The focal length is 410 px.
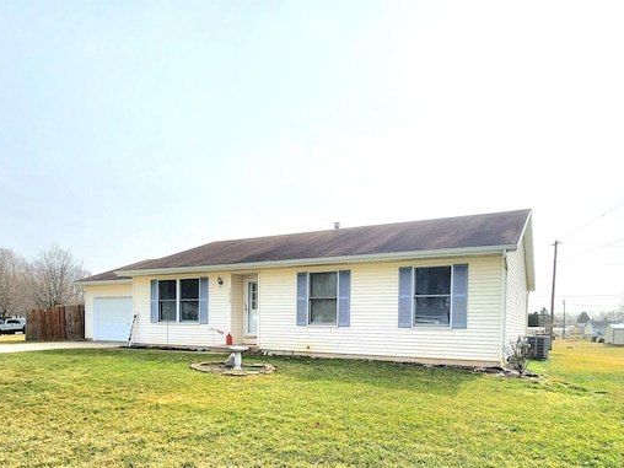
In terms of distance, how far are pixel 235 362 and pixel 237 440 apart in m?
4.60

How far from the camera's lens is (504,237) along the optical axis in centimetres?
884

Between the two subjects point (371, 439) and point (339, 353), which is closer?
point (371, 439)

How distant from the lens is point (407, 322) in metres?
9.60

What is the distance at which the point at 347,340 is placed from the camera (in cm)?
1042

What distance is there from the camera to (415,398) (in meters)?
5.89

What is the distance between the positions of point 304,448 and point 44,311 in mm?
18705

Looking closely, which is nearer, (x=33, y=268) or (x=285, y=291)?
(x=285, y=291)

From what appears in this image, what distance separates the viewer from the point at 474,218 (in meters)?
11.8

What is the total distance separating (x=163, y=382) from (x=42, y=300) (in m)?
37.6

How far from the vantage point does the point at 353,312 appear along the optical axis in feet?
34.1

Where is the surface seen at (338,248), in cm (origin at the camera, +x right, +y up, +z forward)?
(74, -42, 1128)

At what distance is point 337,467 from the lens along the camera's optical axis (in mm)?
3498

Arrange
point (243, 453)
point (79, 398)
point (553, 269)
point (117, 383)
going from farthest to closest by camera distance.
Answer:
point (553, 269)
point (117, 383)
point (79, 398)
point (243, 453)

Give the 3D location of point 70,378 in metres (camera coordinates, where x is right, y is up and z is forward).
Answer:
(-4.28, -2.58, 7.28)

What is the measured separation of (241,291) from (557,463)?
1003 cm

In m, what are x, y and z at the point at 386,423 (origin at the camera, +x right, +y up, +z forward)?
(0.87, -2.21, 4.70)

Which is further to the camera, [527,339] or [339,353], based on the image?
[527,339]

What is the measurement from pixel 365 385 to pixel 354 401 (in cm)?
119

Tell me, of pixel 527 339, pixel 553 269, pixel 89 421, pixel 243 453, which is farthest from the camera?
pixel 553 269

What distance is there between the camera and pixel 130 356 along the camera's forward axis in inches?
424

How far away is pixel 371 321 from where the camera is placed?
10119 millimetres

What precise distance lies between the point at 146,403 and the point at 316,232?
10.1 m
